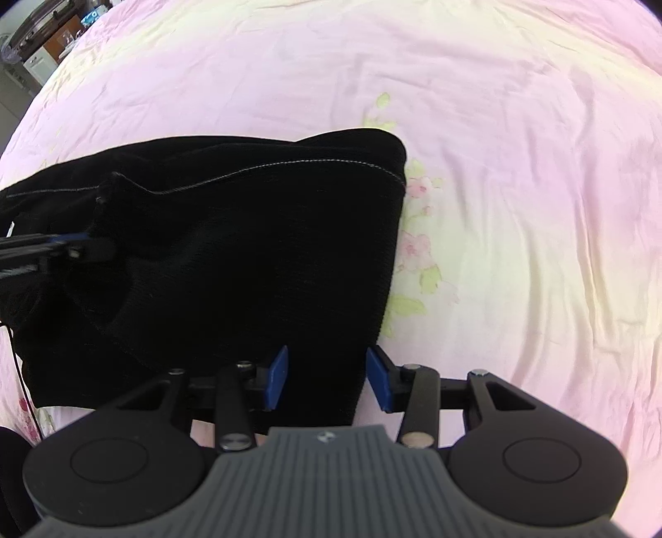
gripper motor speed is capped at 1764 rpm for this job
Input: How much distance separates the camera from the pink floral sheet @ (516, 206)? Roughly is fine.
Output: It's 217 millimetres away.
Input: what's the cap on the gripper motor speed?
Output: 1764 rpm
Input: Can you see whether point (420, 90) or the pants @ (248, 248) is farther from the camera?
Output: I think point (420, 90).
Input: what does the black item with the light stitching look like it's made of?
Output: some kind of fabric
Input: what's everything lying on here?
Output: it's a pastel pink and yellow sheet with a flower print, probably on a bed.
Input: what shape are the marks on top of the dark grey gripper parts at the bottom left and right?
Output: they're rounded ovals, almost circles.
